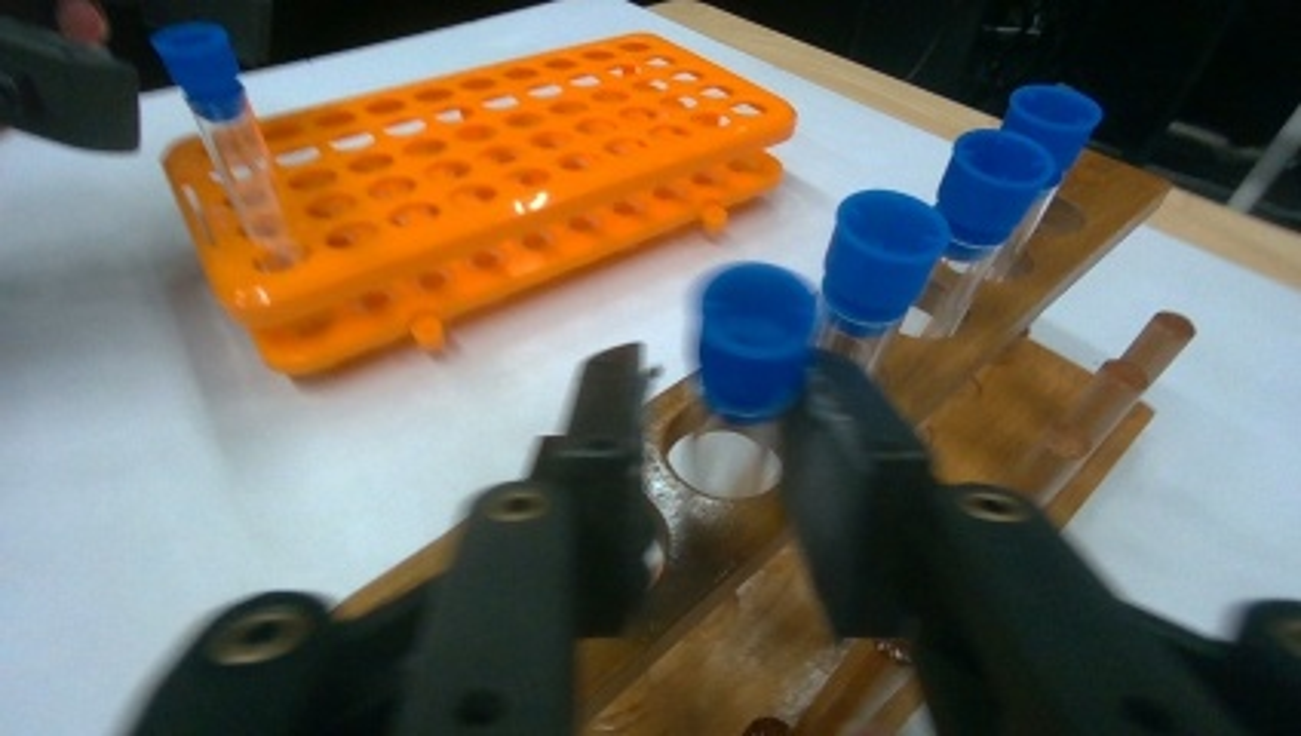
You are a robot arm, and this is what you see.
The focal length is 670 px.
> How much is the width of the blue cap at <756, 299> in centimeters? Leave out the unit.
1.2
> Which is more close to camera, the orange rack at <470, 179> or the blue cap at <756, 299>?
blue cap
